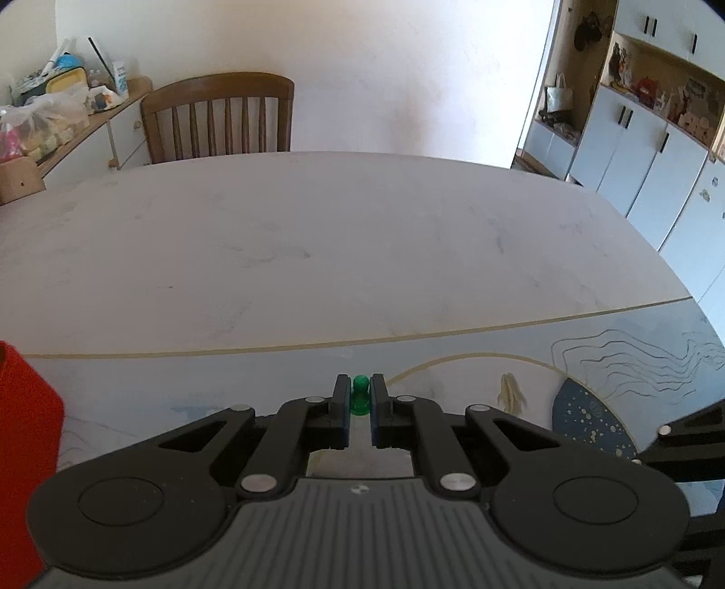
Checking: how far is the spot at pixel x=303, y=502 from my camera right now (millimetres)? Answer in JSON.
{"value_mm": 52}
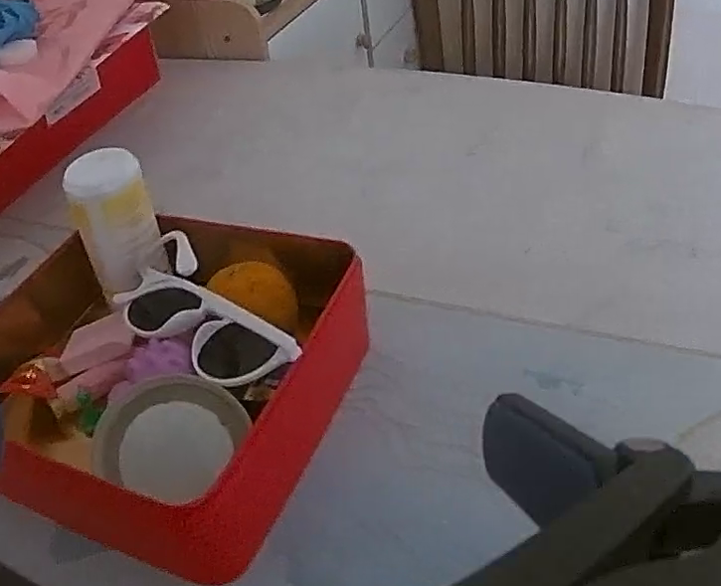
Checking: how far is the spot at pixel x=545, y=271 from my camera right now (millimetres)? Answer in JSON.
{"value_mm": 459}
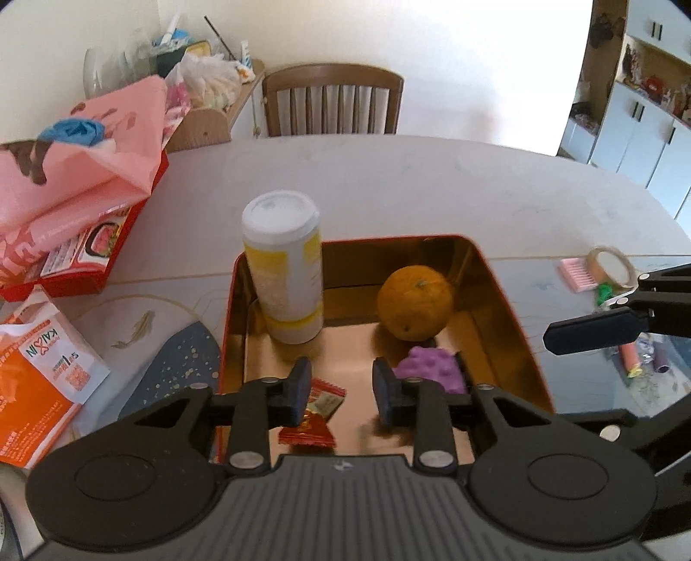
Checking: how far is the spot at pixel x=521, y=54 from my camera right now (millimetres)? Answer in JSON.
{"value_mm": 849}
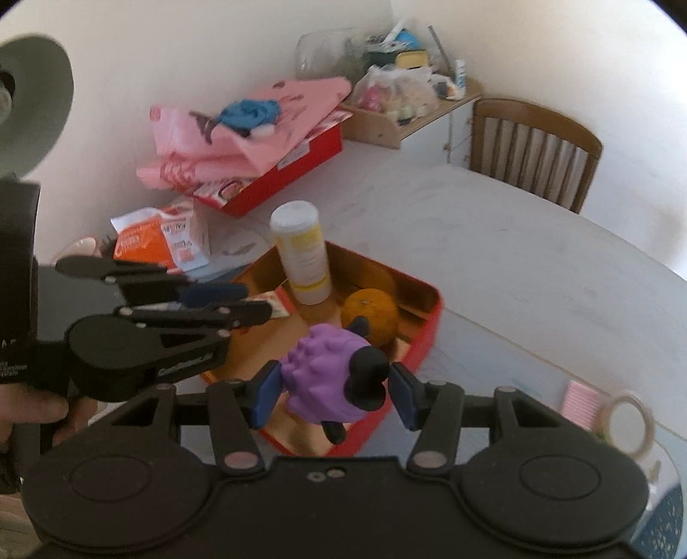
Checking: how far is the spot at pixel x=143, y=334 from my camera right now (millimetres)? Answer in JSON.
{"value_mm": 131}
